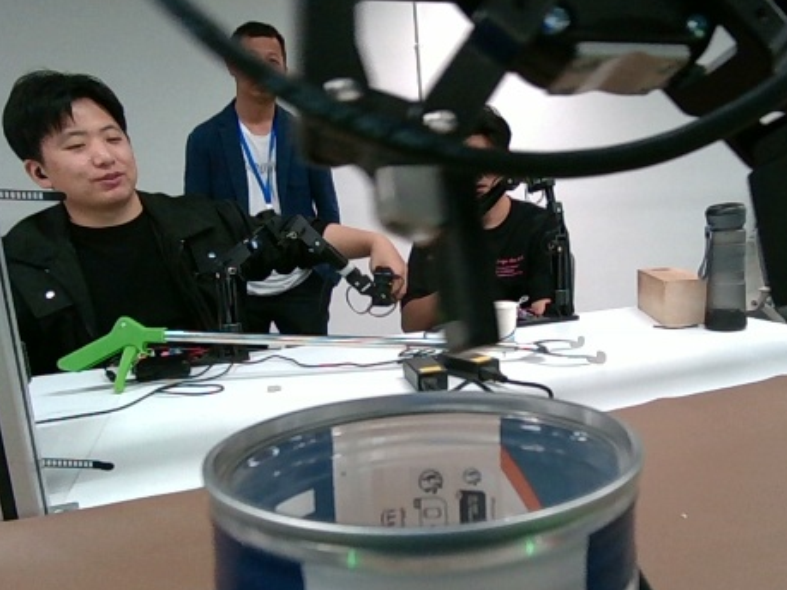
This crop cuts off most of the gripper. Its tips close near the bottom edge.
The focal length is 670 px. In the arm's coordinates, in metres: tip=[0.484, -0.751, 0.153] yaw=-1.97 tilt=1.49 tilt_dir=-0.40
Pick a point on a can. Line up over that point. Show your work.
Can: pixel (427, 577)
Going straight down, the gripper lands: below the image
Error right in the image: about 0.004 m
Error up in the image: about -0.072 m (as if seen from straight overhead; perspective puts the point's pixel above the landing spot)
Image right, in the arm's axes = (cos(yaw), sin(yaw)) = (cos(-1.97), sin(-1.97)) = (-0.389, -0.921)
Image up, in the arm's axes = (-sin(yaw), cos(yaw)) = (0.921, -0.389)
Move = error right * image right + error up * image up = 0.004 * (-0.389, -0.921) + (-0.072) * (0.921, -0.389) = (-0.068, 0.024) m
New position = tip + move = (0.484, -0.751) + (-0.068, 0.024) = (0.416, -0.727) m
Distance to move = sqrt((-0.068)^2 + 0.024^2) = 0.072 m
Lined up already (within 0.02 m)? 0.072 >= 0.02, so no
